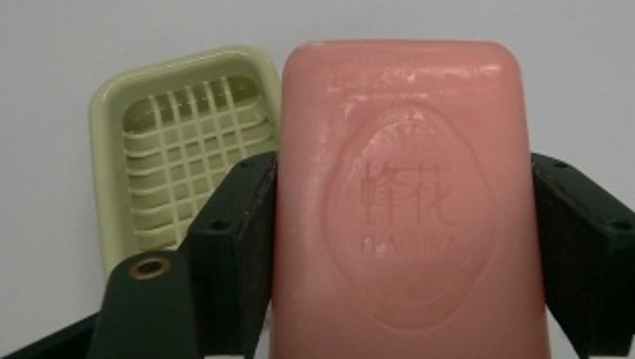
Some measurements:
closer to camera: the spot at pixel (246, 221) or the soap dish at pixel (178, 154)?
The spot at pixel (246, 221).
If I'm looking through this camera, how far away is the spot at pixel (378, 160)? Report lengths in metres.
Approx. 0.082 metres.
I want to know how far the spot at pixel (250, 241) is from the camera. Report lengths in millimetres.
Approx. 75 millimetres.
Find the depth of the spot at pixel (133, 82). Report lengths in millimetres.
Approx. 208 millimetres.
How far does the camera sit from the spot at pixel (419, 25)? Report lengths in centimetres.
Approx. 25.2 centimetres.
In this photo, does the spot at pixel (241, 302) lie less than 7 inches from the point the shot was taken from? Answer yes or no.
Yes.
